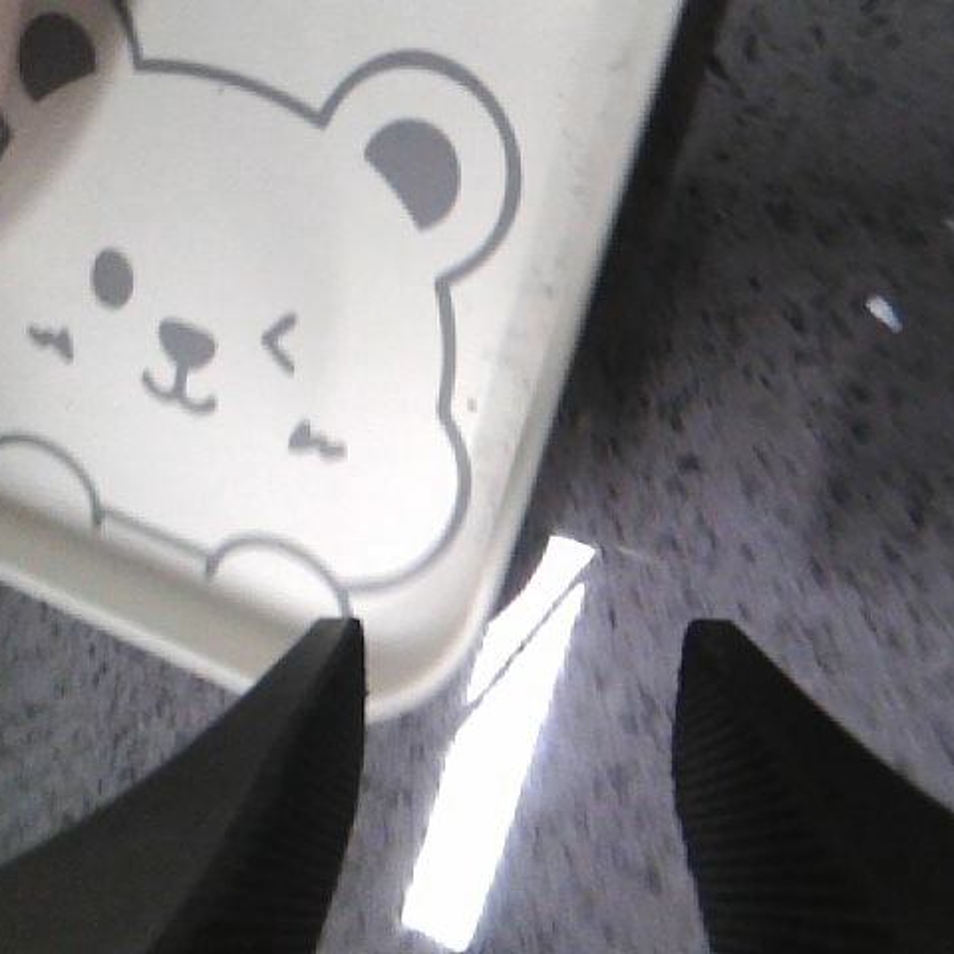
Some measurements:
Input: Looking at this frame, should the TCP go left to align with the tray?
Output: yes
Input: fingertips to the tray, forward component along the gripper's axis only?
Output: roughly 0.066 m
